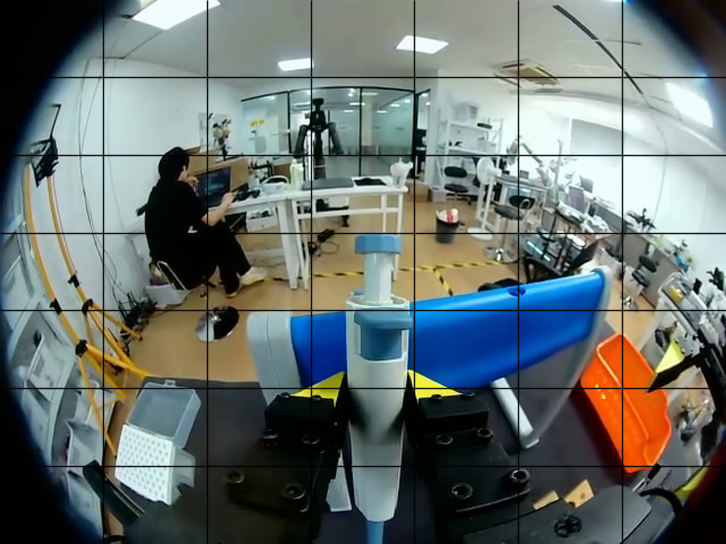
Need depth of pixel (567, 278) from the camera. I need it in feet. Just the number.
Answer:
0.5
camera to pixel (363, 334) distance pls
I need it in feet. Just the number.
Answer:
0.3
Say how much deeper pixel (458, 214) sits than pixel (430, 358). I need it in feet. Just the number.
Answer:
10.7
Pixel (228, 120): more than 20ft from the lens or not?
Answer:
no
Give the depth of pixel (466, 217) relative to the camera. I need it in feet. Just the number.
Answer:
10.9
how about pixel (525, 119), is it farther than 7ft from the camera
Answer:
yes
